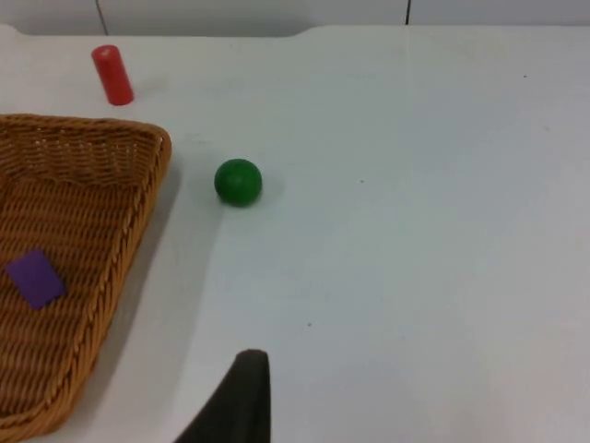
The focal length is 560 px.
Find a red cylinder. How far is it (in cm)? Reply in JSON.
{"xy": [107, 59], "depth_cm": 58.0}
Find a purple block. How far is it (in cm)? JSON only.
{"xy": [31, 272], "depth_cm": 43.6}
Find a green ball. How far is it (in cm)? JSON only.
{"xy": [238, 177], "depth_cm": 49.0}
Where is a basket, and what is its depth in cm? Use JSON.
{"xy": [80, 179], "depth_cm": 53.8}
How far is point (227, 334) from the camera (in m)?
0.43
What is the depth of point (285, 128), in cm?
59.1
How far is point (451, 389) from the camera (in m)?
0.39
